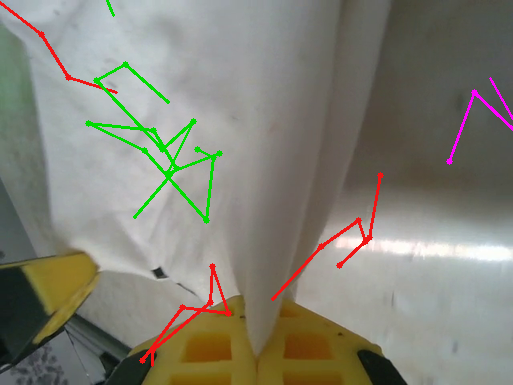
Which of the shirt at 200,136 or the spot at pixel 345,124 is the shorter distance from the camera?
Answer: That would be the spot at pixel 345,124.
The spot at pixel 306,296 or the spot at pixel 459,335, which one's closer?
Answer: It's the spot at pixel 459,335.
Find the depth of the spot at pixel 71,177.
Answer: Its depth is about 23 cm.
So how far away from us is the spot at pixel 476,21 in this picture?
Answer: I'd say 8 cm.
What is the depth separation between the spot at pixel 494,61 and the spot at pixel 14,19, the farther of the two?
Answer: Something like 14 cm.
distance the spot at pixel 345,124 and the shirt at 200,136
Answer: About 7 cm, straight-line.
